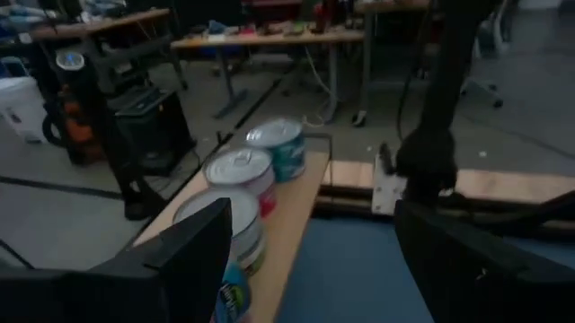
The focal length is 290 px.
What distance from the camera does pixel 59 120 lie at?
7.849 ft

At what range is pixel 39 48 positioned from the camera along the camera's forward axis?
2.733 m

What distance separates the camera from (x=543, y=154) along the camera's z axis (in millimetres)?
2071

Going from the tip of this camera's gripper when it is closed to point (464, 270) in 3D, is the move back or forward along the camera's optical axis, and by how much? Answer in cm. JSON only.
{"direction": "back", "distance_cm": 3.9}

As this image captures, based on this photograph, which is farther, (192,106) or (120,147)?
(192,106)

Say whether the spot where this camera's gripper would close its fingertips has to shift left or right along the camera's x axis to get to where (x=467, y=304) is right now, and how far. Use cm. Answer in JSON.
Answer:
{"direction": "right", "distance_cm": 3.4}

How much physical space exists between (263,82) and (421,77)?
2.020 metres

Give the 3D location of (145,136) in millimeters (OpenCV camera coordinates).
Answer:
(-1048, -199, 2103)

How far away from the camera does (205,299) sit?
82 millimetres

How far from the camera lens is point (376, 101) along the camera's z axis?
2.997 m

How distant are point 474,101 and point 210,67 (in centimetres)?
371.4

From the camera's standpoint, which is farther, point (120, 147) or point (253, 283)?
point (120, 147)

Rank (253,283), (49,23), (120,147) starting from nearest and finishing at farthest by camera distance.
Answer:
(253,283)
(120,147)
(49,23)

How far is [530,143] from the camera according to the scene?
2201mm

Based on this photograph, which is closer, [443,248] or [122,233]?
[443,248]

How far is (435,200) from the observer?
490 millimetres

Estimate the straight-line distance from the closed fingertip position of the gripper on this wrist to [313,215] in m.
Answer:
0.460

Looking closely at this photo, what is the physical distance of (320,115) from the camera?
9.397 ft

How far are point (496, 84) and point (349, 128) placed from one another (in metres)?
1.898

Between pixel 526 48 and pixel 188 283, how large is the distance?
5.402 metres

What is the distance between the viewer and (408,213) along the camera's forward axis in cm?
9.7

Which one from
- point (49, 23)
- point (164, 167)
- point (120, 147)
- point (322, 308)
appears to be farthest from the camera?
point (49, 23)

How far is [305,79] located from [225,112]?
1.104 m

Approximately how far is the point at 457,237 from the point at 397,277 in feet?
1.341

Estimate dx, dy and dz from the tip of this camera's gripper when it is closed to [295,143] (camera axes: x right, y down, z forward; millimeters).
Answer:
(-2, -47, 282)

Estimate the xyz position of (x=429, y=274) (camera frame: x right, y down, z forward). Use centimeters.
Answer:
(4.2, 3.3, 8.5)

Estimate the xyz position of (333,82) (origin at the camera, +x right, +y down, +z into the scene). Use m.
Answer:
(0.426, -0.779, 2.785)
